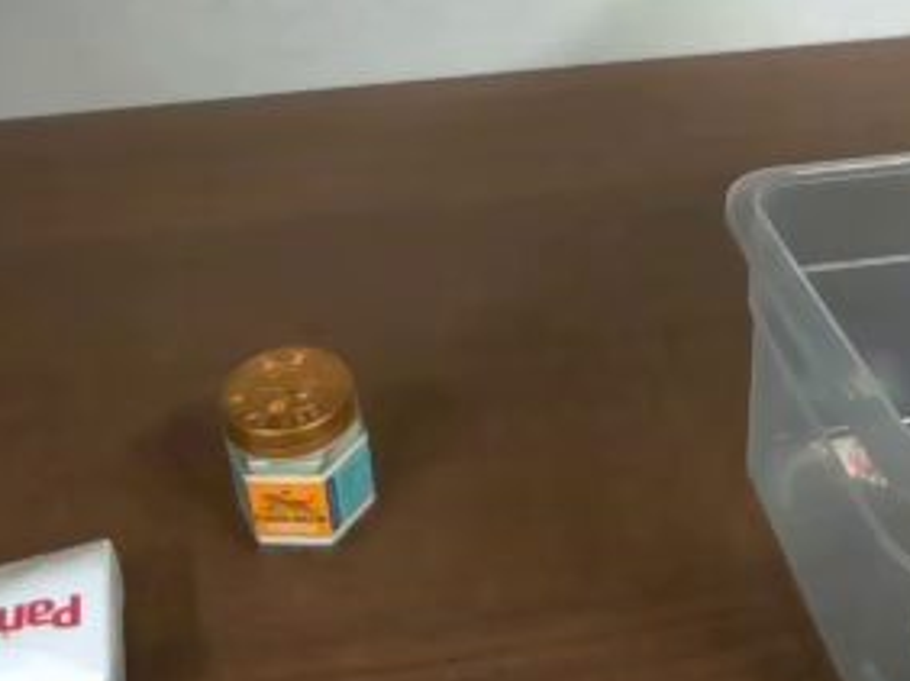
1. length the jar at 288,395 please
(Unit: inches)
Tip to tip, the jar at 288,395 measures about 2.3 in.
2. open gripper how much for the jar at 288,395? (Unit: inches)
A gripper closing on the jar at 288,395 needs an opening of about 1.5 in.
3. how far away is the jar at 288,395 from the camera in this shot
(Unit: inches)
The picture puts the jar at 288,395 at a depth of 11.8 in.
